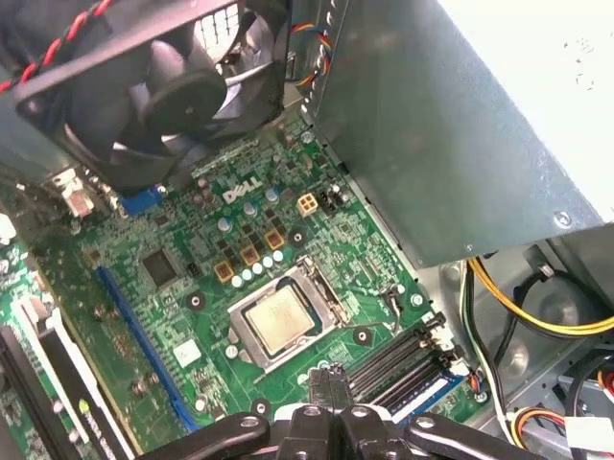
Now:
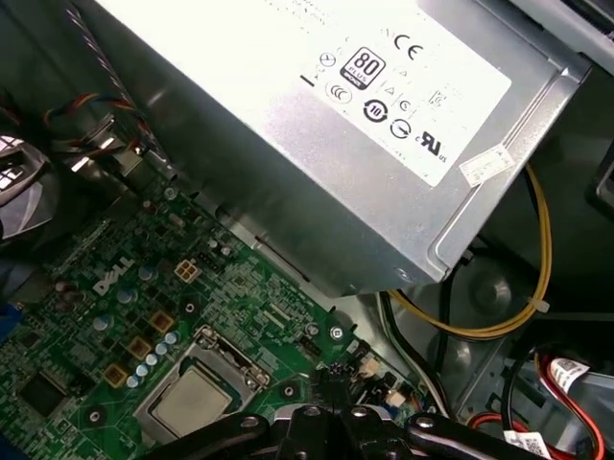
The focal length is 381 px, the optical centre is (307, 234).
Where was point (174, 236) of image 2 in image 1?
[300, 173]
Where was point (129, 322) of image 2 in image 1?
[244, 232]
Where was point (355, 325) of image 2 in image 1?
[431, 301]
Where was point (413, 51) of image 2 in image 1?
out of view
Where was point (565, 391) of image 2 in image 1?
out of view
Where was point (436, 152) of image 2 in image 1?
out of view
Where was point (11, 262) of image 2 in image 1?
[194, 141]
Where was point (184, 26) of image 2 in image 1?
out of view
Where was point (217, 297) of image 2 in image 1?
[322, 236]
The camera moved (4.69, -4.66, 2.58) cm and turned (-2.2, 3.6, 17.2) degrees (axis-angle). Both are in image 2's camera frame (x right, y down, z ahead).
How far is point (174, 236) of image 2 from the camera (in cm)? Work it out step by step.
Match in image 1: (300, 173)
Lens distortion: small
Without the rotation = (300, 173) rotated by (2.2, -3.6, -17.2) degrees = (256, 166)
Shift in x = 256 - 174 = 82 px
Pixels from centre = 256 - 307 = -51 px
Depth = (focal length * move right - pixels from centre * move ahead) / shift = (381 * 4.69 - (-51) * 2.58) / 82 = (1786.89 - (-131.58)) / 82 = 1918.47 / 82 = 23.4 cm
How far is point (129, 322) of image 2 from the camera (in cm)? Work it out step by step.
Match in image 1: (244, 232)
Lens distortion: small
Without the rotation = (244, 232) rotated by (2.2, -3.6, -17.2) degrees = (220, 240)
Shift in x = 220 - 129 = 91 px
Pixels from centre = 220 - 307 = -87 px
Depth = (focal length * move right - pixels from centre * move ahead) / shift = (381 * 4.69 - (-87) * 2.58) / 91 = (1786.89 - (-224.46)) / 91 = 2011.35 / 91 = 22.1 cm
